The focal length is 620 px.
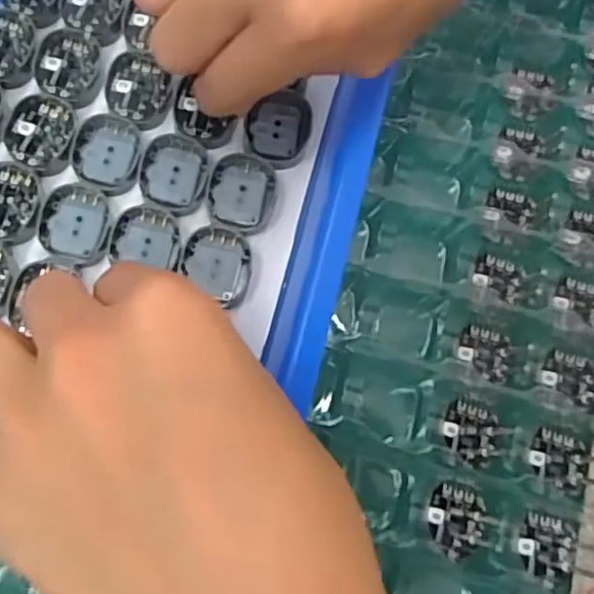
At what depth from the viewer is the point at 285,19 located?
0.512 feet

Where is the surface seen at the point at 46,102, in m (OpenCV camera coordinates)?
(-0.093, -0.072, 0.217)

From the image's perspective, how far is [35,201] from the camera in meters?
0.210

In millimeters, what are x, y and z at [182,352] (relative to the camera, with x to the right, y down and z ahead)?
(-24, 12, 129)

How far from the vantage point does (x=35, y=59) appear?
8.67 inches

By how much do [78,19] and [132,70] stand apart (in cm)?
3.1

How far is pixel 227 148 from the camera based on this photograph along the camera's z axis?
0.228 m

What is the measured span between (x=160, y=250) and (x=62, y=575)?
4.72 inches

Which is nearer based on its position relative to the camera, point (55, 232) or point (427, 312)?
point (55, 232)

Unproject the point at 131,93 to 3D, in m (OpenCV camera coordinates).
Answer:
(-0.063, -0.077, 0.225)

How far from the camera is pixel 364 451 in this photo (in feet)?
0.797

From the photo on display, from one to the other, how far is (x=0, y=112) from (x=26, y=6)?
1.84 inches

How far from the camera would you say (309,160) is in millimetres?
231

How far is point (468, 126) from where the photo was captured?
283 mm

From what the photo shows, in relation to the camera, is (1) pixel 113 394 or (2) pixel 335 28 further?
(2) pixel 335 28

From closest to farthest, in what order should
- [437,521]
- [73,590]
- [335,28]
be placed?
1. [73,590]
2. [335,28]
3. [437,521]

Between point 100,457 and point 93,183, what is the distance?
12.5 cm

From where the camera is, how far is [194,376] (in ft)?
0.420

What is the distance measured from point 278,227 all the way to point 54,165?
8.5 cm

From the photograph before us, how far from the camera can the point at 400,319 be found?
258 millimetres

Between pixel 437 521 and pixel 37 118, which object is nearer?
pixel 37 118

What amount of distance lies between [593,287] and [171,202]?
171mm

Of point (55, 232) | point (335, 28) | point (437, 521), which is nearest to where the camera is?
point (335, 28)
